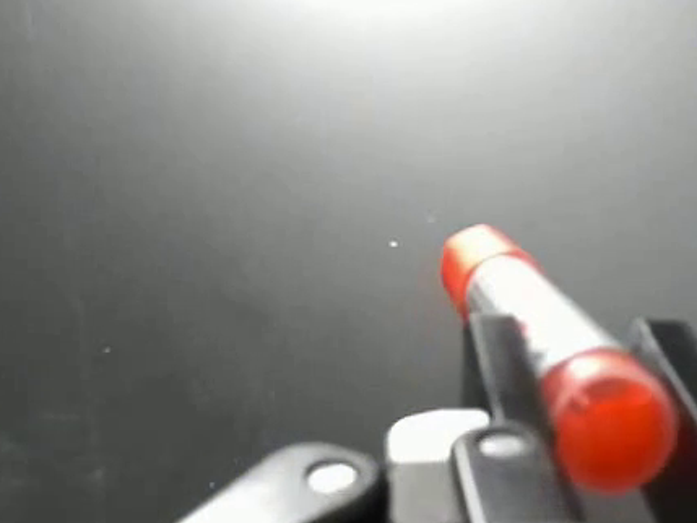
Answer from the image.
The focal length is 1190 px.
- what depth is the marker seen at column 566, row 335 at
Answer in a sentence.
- Along the camera's viewing axis, the marker seen at column 566, row 335 is 6.6 inches out.
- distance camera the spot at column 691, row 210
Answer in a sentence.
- The distance from the camera to the spot at column 691, row 210 is 12.4 inches.
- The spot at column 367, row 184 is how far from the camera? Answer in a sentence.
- Seen from the camera, the spot at column 367, row 184 lies at a depth of 14.3 inches.
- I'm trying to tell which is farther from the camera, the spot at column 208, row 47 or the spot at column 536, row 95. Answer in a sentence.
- Of the two, the spot at column 208, row 47 and the spot at column 536, row 95, the farther is the spot at column 208, row 47.
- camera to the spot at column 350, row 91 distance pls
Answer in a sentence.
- In camera coordinates, the spot at column 350, row 91 has a depth of 15.3 inches.
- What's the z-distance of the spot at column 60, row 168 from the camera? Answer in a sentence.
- The spot at column 60, row 168 is at a depth of 16.8 inches.
